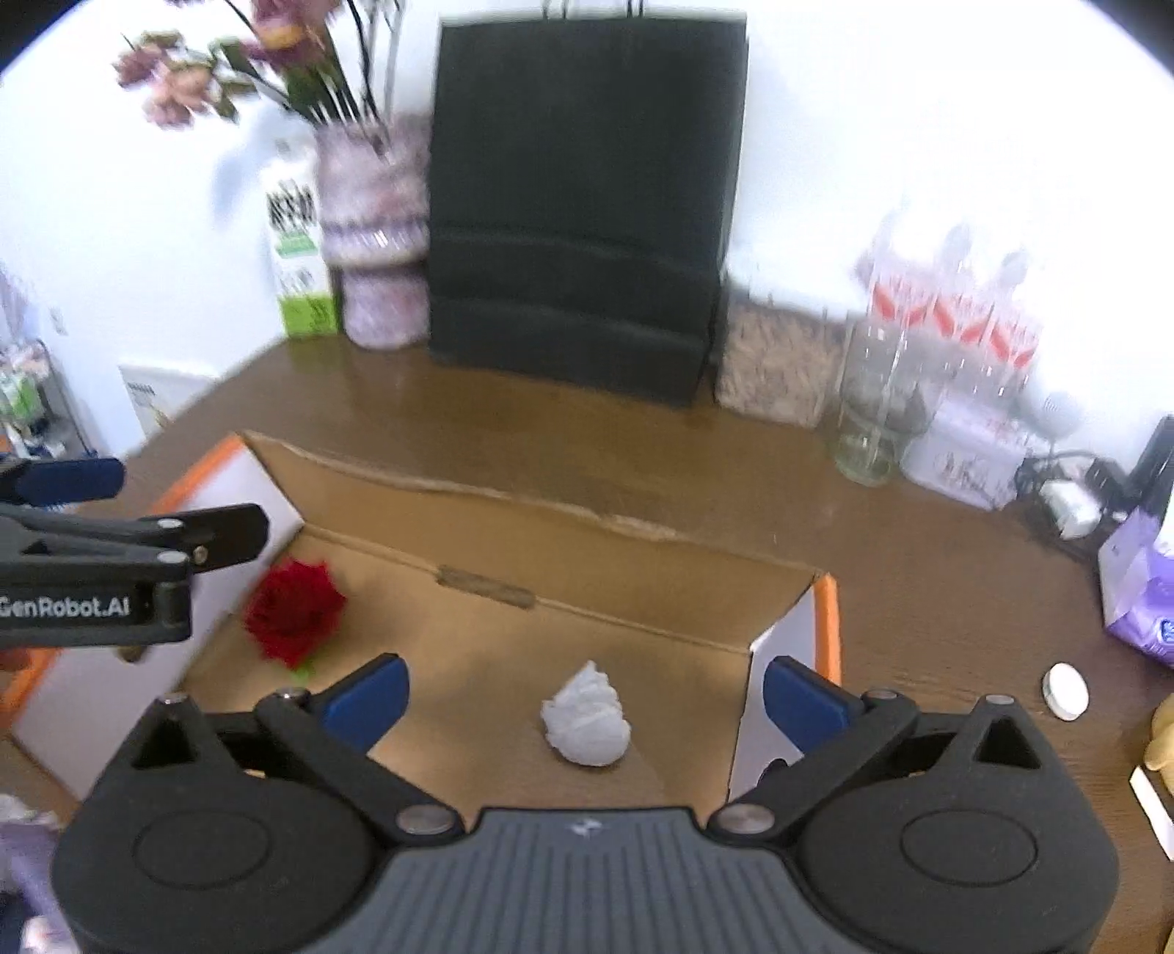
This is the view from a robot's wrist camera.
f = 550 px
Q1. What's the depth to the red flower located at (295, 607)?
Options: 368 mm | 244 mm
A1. 244 mm

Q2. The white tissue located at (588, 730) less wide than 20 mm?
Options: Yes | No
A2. No

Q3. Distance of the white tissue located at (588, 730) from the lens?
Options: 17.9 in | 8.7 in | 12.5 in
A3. 8.7 in

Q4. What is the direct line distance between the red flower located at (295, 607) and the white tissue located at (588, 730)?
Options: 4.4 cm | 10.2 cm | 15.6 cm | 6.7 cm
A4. 15.6 cm

